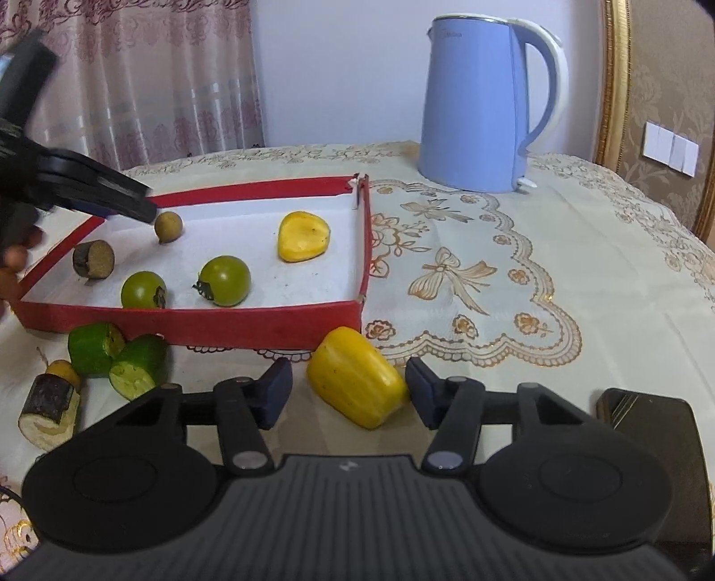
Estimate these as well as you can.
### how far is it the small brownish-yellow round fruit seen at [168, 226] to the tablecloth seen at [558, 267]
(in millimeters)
about 351 mm

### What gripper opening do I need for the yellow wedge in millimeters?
about 40 mm

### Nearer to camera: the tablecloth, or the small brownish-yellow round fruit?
the tablecloth

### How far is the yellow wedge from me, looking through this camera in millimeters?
about 246 mm

